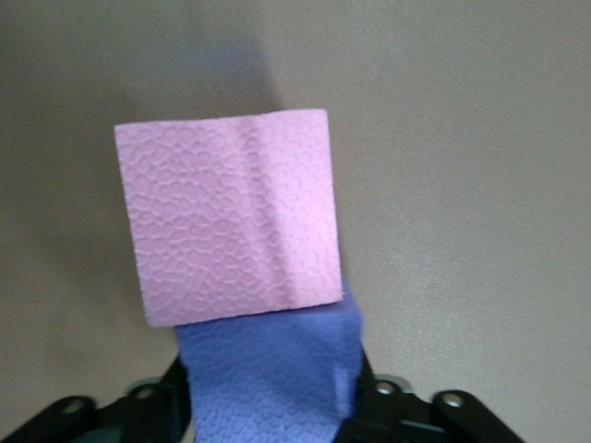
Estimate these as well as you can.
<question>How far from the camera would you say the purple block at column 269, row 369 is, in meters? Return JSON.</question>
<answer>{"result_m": 0.114}</answer>
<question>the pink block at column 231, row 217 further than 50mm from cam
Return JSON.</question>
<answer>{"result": true}</answer>
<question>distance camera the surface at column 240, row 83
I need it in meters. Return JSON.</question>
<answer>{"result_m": 0.164}</answer>
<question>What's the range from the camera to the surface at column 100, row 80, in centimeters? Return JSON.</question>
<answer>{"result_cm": 16.3}</answer>
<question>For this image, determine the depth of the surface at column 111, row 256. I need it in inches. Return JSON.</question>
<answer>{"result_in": 6.9}</answer>
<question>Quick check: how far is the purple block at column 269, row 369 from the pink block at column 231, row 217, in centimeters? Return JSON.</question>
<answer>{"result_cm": 5.0}</answer>
